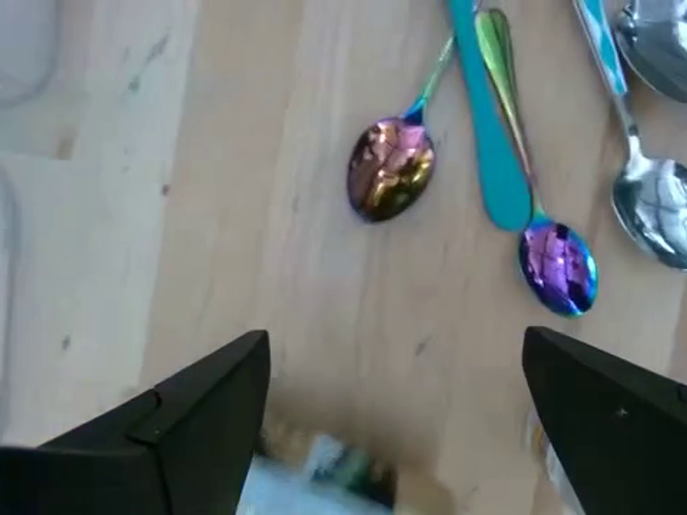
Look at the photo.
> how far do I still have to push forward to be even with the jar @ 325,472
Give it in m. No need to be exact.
About 0.07 m
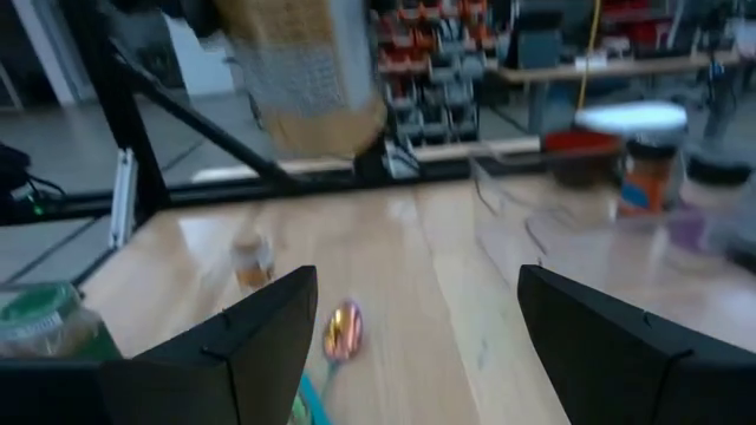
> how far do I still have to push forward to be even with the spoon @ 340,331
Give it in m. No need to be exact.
About 0.18 m
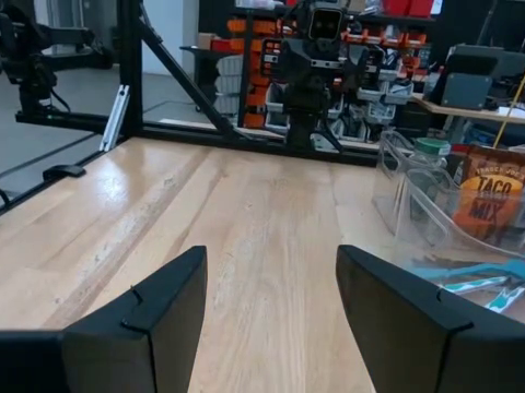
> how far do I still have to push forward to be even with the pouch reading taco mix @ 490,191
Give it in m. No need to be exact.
About 0.30 m
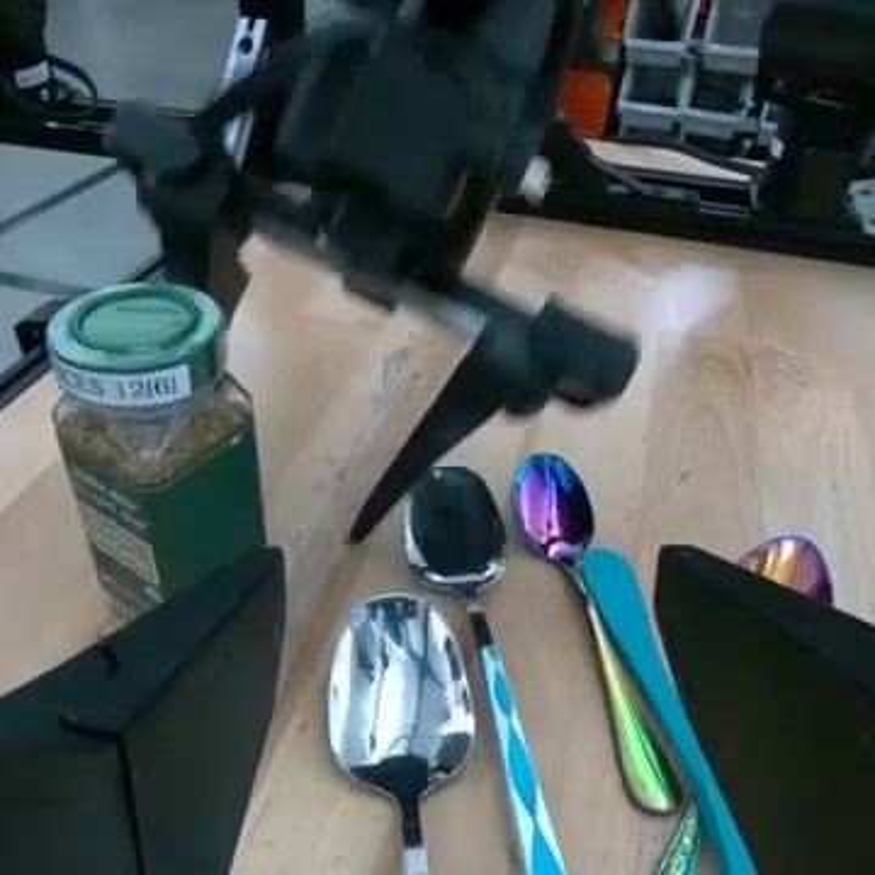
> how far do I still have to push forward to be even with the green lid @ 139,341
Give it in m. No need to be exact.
About 0.10 m
